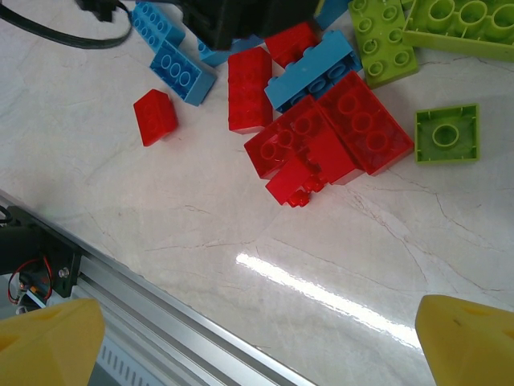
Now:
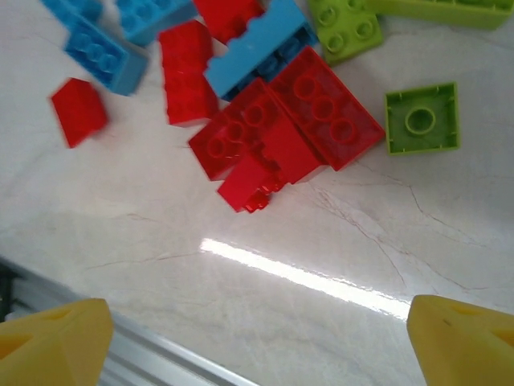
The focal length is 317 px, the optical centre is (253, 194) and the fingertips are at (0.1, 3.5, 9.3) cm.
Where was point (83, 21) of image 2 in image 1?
[167, 44]
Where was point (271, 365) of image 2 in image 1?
[298, 349]
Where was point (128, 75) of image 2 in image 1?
[198, 89]
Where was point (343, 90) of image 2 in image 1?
[380, 107]
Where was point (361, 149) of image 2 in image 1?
[392, 158]
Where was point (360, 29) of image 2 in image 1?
[398, 58]
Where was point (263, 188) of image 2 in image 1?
[306, 186]
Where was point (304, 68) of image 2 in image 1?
[348, 89]
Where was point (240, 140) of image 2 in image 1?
[289, 145]
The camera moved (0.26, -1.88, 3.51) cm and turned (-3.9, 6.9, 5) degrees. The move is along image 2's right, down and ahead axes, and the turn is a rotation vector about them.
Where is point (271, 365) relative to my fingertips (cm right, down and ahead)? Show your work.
In image 1: (298, 349)
Lens distortion: small
With the camera's turn undone = (298, 349) rotated by (3.9, -6.9, -5) degrees = (271, 319)
Parallax in y = 319 - 365 = -46 px
Pixels from centre = 319 - 194 = 125 px
Depth = (focal length * move down - pixels from centre * move ahead) / parallax = (317 * (-1.88) - 125 * 3.51) / (-46) = (-595.96 - 438.75) / (-46) = -1034.71 / (-46) = 22.5 cm
Right of the camera = (x - centre x) * depth / focal length = (271 - 253) * 22.5 / 317 = 1.3 cm
Down from the camera = (y - centre y) * depth / focal length = (365 - 194) * 22.5 / 317 = 12.1 cm
From the fingertips = (right, down, depth) - fingertips = (1.3, 12.1, 22.5) - (0.1, 3.5, 9.3) = (1.2, 8.6, 13.2) cm
Between the fingers? no
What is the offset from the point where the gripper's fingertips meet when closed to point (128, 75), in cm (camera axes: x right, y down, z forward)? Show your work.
In image 1: (198, 89)
Lens distortion: small, but the parallax is too slight for a reliable depth
Depth ~ 23.4 cm
Right of the camera = (x - centre x) * depth / focal length = (128 - 253) * 23.4 / 317 = -9.2 cm
Down from the camera = (y - centre y) * depth / focal length = (75 - 194) * 23.4 / 317 = -8.8 cm
From the fingertips = (right, down, depth) - fingertips = (-9.2, -8.8, 23.4) - (0.1, 3.5, 9.3) = (-9.3, -12.3, 14.1) cm
Between the fingers? no
